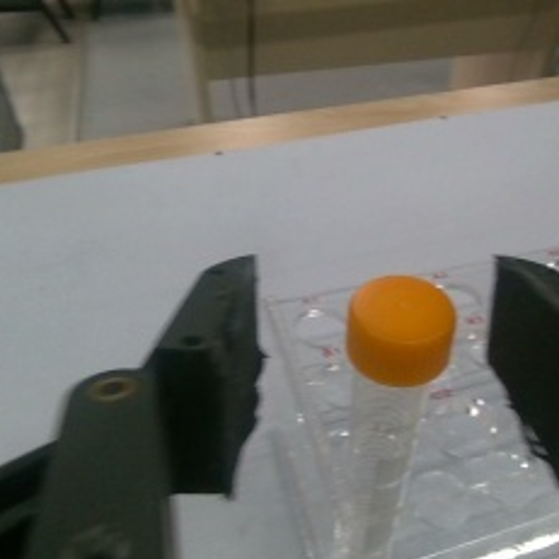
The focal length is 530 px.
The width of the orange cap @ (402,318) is 2 cm.
